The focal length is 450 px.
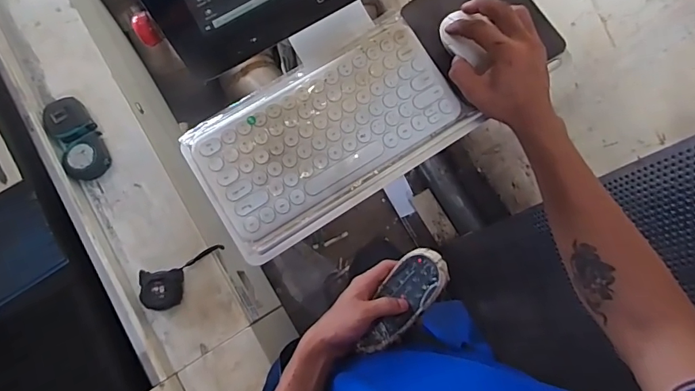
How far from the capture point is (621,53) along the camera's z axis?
0.782 m

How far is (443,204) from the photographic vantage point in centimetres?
159.2

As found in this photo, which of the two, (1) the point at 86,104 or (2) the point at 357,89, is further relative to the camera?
(1) the point at 86,104

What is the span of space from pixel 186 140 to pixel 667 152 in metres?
0.754

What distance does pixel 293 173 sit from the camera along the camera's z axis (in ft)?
1.591

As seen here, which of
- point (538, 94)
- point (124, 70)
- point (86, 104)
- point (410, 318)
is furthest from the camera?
point (124, 70)

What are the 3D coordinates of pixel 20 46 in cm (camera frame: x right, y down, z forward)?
(-67.4, -30.8, 86.6)

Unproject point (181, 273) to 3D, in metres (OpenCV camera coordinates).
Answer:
(-0.291, 0.135, 0.773)

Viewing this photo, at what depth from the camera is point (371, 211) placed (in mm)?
1634

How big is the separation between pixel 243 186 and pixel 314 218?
0.278 ft

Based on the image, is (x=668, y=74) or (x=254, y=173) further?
(x=668, y=74)

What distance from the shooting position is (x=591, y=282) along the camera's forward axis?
0.463m

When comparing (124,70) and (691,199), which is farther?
(124,70)

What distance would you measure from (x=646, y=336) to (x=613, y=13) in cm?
56.7

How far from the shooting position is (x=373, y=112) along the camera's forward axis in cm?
50.0

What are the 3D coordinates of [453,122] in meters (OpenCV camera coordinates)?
(0.120, -0.085, 0.512)

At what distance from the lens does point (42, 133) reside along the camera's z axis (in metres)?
0.793

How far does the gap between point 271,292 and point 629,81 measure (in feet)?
3.290

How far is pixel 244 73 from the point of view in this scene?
1498 mm

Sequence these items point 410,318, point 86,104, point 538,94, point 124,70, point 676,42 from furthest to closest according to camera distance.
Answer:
point 124,70, point 86,104, point 676,42, point 410,318, point 538,94

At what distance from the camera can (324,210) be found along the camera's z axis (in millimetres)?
486

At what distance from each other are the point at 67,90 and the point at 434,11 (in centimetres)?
71.2

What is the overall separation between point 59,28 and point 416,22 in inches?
30.14
